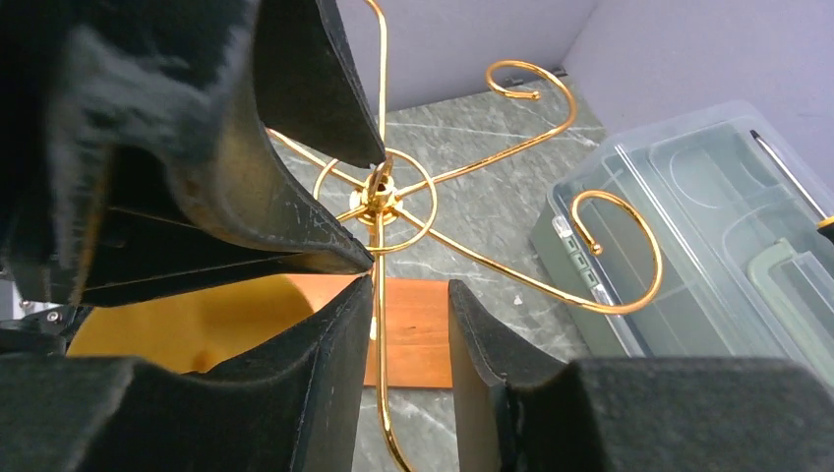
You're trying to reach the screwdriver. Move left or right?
Right.
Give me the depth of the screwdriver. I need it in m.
Roughly 0.377 m.
